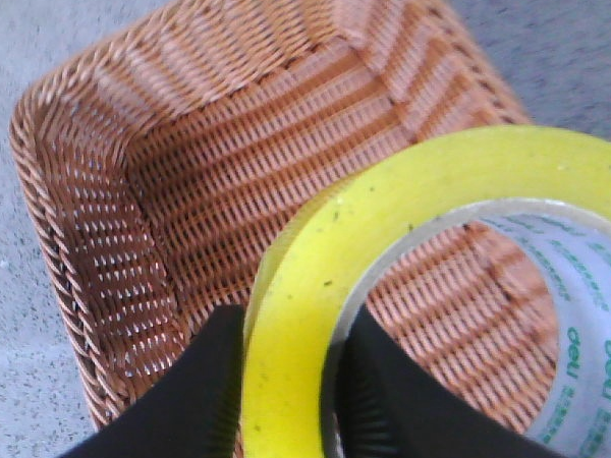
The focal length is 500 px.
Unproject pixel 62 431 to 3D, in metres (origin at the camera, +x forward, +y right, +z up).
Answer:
(0.304, -0.145, -0.120)

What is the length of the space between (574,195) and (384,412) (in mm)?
55

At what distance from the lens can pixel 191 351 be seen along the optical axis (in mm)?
89

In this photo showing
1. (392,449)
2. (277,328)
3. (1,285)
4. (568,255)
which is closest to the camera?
(392,449)

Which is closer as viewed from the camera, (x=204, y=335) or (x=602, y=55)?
(x=204, y=335)

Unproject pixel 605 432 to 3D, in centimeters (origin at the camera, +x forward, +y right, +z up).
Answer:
(12.2, 7.1, -4.8)

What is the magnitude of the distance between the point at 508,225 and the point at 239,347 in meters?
0.073

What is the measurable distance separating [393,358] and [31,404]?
301mm

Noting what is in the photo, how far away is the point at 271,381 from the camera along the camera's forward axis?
0.302ft

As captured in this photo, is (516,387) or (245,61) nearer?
(516,387)

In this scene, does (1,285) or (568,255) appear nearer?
(568,255)

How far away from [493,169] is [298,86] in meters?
0.236

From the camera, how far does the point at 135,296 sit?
28.1cm

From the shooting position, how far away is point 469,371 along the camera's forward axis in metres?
0.269

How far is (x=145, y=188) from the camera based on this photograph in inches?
12.34

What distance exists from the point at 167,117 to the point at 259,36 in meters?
0.078

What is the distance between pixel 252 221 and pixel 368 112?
0.319 ft

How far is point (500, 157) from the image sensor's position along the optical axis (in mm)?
94

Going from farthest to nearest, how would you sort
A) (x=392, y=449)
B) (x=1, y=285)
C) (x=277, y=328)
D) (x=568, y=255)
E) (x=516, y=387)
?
1. (x=1, y=285)
2. (x=516, y=387)
3. (x=568, y=255)
4. (x=277, y=328)
5. (x=392, y=449)

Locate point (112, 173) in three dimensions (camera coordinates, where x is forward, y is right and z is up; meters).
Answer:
(0.314, -0.122, 0.035)

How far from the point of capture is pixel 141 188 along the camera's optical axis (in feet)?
1.031

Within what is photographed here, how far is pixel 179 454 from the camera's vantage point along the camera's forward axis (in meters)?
0.063

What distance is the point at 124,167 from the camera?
0.319 meters
